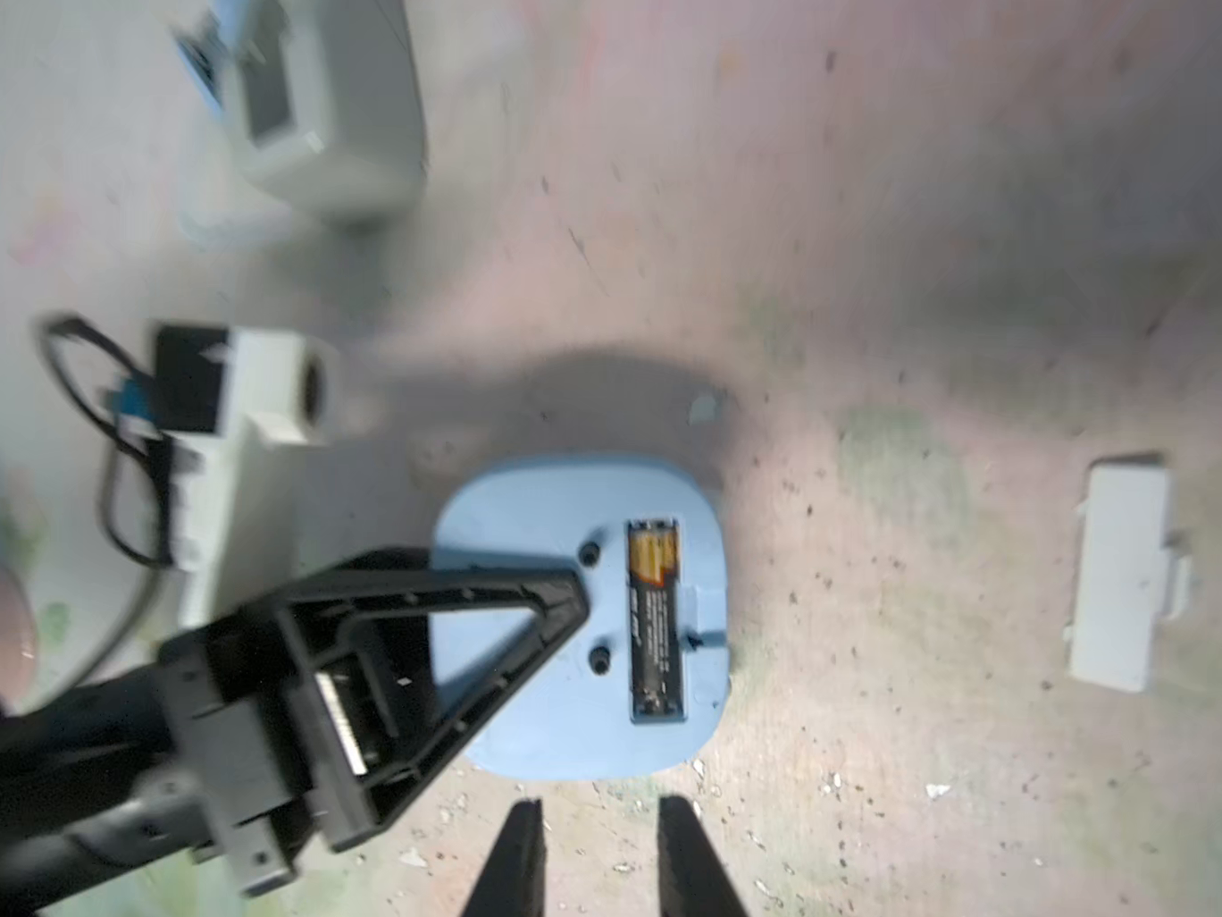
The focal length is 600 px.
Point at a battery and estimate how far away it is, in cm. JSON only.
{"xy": [652, 537], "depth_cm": 17.6}
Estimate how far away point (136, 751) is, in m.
0.160
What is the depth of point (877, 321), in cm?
18.6
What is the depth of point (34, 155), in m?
0.352
